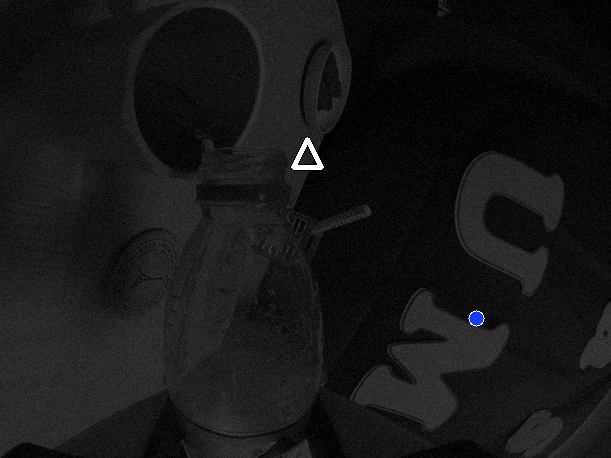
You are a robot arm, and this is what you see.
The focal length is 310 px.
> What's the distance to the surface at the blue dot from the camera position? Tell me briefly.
Roughly 22.6 inches from the viewpoint.
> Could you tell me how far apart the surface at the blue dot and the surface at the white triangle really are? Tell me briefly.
Around 21.0 inches.
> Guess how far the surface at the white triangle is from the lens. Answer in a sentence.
I'd say 24.0 inches.
